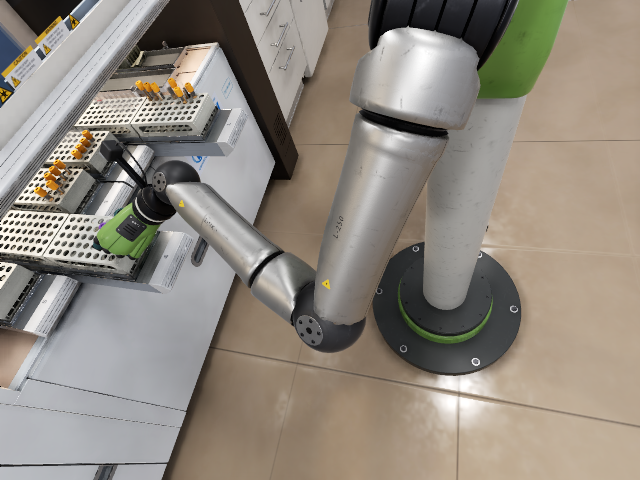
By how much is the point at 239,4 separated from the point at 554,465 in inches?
74.62

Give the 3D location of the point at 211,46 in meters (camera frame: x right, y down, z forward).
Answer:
(-0.398, -0.711, 1.300)

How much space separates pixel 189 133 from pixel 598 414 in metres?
1.48

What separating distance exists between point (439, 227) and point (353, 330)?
506 mm

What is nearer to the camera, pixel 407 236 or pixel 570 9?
pixel 407 236

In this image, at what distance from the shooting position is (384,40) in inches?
10.70

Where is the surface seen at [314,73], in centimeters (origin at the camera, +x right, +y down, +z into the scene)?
(-3.7, -112.9, 240.1)

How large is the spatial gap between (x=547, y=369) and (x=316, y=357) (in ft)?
2.67

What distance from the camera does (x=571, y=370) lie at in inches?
46.83

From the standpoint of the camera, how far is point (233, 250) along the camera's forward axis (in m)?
0.49

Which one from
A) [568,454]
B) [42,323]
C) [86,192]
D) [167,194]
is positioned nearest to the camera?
[167,194]

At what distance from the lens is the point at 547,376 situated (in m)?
1.20

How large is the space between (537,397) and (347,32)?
8.259 ft

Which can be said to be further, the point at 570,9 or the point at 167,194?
the point at 570,9

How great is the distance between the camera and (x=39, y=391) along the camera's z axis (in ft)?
2.54

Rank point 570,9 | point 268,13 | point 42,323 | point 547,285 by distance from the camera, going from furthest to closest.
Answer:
point 570,9, point 268,13, point 547,285, point 42,323

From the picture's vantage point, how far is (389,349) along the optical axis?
1358mm

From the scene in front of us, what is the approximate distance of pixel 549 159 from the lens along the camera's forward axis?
1.63 metres

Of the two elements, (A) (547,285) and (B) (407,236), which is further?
(B) (407,236)

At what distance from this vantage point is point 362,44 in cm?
244.9

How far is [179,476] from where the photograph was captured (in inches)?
50.97

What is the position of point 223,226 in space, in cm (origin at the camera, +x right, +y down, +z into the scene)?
(-13.7, -1.9, 50.2)

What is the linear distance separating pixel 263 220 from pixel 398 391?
1.03 metres
